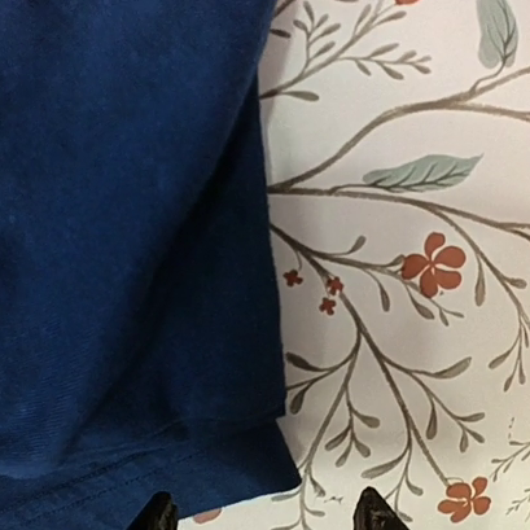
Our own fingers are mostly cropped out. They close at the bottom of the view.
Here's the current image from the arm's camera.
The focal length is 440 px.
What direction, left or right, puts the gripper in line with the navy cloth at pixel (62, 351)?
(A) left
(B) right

(A)

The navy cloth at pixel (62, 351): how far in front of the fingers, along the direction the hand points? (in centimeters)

1.5 cm.

